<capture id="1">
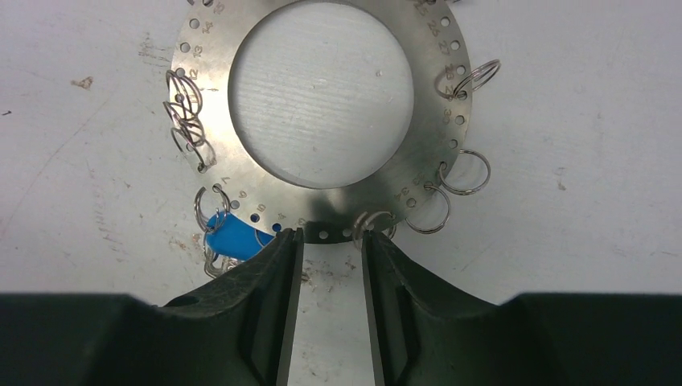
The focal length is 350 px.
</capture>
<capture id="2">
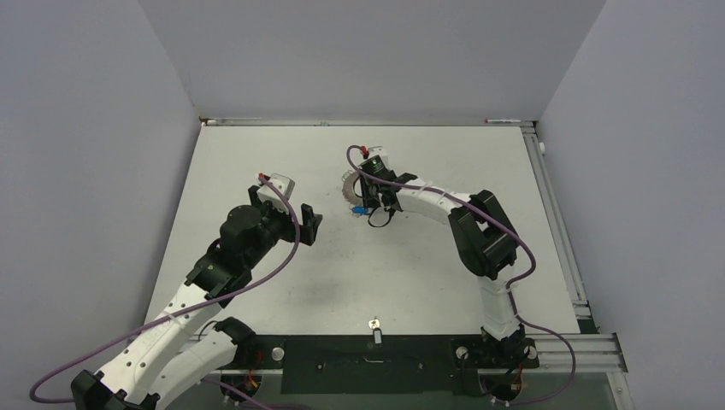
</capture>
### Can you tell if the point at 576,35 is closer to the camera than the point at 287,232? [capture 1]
No

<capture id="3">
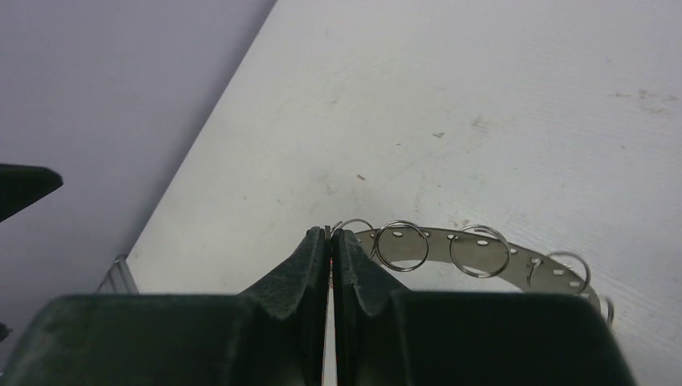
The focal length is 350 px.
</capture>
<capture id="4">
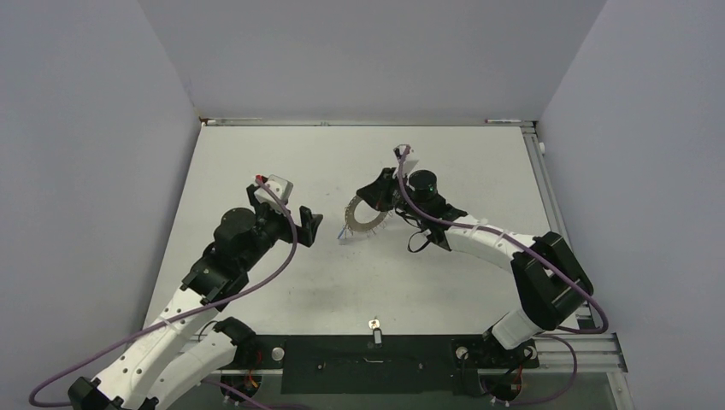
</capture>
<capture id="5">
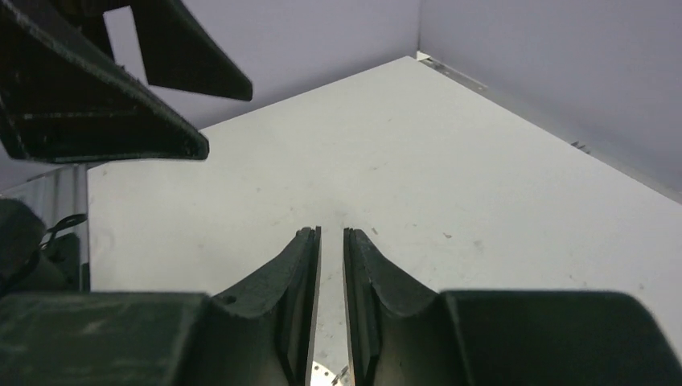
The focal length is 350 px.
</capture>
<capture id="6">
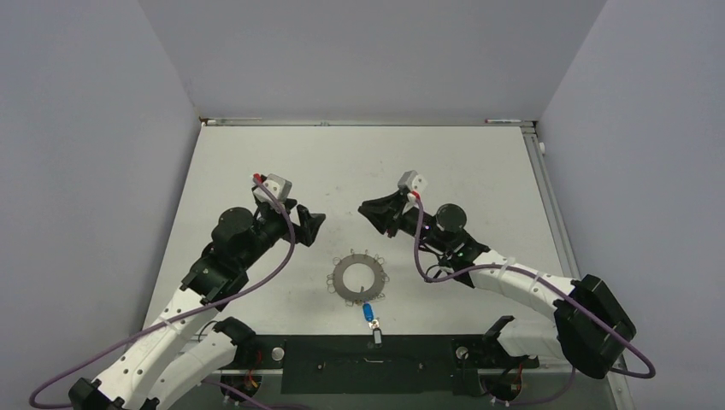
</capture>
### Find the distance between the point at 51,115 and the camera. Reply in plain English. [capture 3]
The point at 51,115 lies at roughly 51.2 cm from the camera.

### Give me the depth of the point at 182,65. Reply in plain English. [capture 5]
By my estimate, the point at 182,65 is 23.2 cm from the camera.

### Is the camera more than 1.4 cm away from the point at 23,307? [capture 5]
Yes

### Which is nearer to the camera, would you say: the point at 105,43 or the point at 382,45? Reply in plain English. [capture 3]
Looking at the point at 105,43 and the point at 382,45, the camera sits closer to the point at 382,45.

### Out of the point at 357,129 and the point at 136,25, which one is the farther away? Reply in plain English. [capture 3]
Between the point at 357,129 and the point at 136,25, the greater distance from the camera belongs to the point at 136,25.

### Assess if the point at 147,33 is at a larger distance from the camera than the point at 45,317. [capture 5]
Yes

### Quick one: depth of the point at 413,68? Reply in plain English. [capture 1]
The distance between the lens and the point at 413,68 is 16.3 cm.

